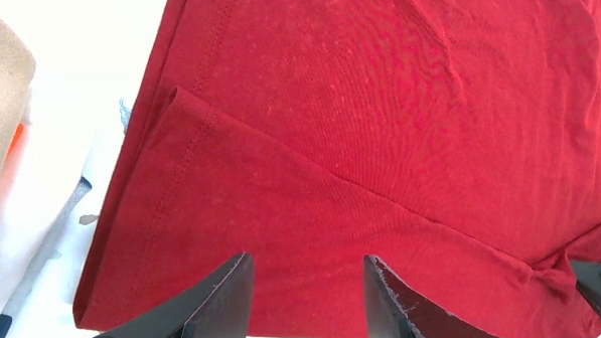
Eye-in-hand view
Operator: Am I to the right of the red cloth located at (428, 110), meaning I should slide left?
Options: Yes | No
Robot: No
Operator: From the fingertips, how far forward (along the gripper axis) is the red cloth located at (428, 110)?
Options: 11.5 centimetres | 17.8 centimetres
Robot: 17.8 centimetres
